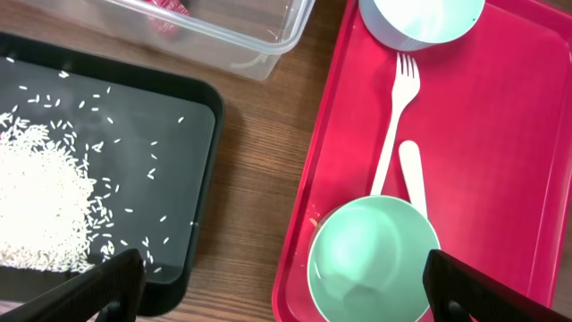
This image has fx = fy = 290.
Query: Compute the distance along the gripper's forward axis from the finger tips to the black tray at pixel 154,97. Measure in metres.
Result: Around 0.188 m to go.
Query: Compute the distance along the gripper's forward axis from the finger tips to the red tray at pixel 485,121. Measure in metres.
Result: Around 0.237 m to go.
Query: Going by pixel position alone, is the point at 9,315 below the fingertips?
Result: Yes.
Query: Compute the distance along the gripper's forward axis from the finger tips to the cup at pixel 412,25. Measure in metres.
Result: Around 0.267 m to go.
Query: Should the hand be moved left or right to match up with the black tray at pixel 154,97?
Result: Easy: left.
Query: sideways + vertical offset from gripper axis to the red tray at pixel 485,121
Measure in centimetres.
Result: Shift 22.1 cm right and 2.8 cm down.
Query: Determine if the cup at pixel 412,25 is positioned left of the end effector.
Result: No
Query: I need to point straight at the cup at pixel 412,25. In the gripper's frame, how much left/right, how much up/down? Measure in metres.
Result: It's 0.133 m right and 0.067 m up in the gripper's frame.
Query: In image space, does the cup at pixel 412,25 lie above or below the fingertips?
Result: In the photo, the cup at pixel 412,25 is above the fingertips.
